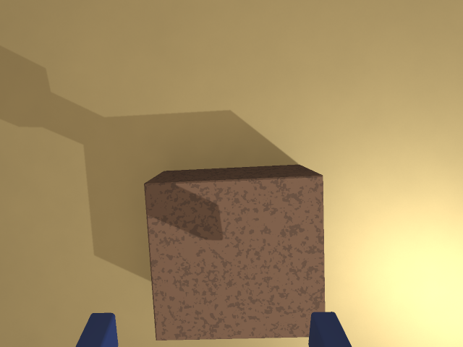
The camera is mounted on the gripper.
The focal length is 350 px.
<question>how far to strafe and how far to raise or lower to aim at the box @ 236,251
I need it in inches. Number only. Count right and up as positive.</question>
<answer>(0.5, 0.1)</answer>
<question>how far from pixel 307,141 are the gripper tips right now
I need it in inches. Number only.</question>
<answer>5.8</answer>
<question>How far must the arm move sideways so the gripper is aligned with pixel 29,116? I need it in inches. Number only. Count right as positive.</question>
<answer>-5.2</answer>
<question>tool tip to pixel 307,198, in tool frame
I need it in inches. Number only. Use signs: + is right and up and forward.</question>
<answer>(2.0, 1.3, 2.2)</answer>
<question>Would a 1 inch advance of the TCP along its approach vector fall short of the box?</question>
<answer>yes</answer>
